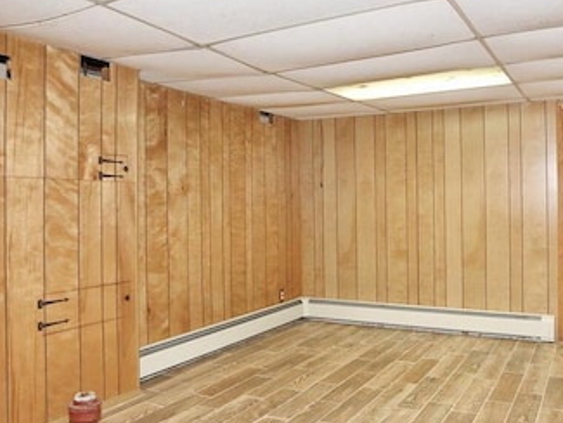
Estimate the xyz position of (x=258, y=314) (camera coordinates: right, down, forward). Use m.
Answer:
(-0.20, 1.06, 5.34)

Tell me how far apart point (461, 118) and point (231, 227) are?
2564 mm

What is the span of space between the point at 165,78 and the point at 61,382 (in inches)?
87.3

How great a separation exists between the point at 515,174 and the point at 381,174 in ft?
4.65

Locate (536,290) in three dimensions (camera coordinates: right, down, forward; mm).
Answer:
(2453, 758, 4634)

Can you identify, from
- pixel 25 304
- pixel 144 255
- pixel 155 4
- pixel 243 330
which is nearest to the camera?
pixel 155 4

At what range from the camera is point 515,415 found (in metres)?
3.08

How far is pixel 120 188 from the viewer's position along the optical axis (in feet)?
12.0

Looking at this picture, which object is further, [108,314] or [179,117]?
[179,117]

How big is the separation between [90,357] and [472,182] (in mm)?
3682

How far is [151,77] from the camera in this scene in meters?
4.00

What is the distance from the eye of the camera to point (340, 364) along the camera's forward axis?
14.0ft

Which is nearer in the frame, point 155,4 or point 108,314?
point 155,4

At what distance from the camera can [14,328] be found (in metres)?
3.09

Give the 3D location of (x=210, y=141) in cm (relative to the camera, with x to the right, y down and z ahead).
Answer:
(-62, -65, 480)

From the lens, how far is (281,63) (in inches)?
137

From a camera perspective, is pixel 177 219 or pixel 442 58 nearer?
pixel 442 58

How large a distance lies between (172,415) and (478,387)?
84.0 inches

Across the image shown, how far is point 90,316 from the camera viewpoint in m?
3.48

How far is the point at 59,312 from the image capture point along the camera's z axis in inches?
130

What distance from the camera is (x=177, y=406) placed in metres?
3.56

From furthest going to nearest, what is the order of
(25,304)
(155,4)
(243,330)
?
(243,330) > (25,304) > (155,4)

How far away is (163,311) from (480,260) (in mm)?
3022
